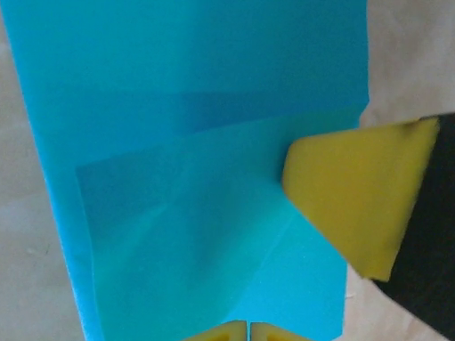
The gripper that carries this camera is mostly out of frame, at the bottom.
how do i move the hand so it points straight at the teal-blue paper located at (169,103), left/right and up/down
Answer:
Roughly 0.8 inches to the left and 2.3 inches up.
